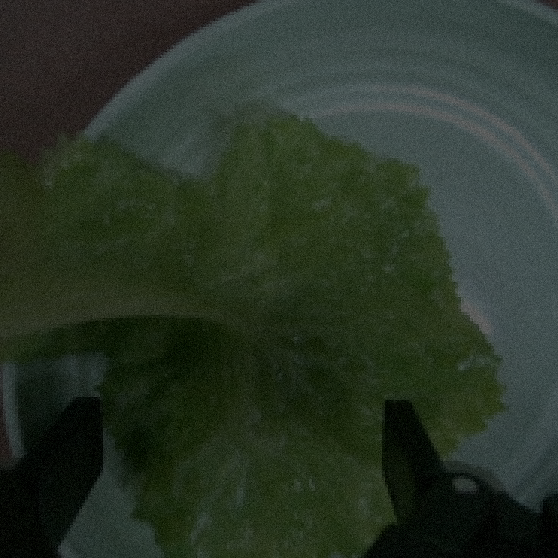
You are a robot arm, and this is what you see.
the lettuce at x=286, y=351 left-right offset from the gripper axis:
Right: 13 mm.
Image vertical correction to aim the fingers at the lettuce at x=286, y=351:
Up.
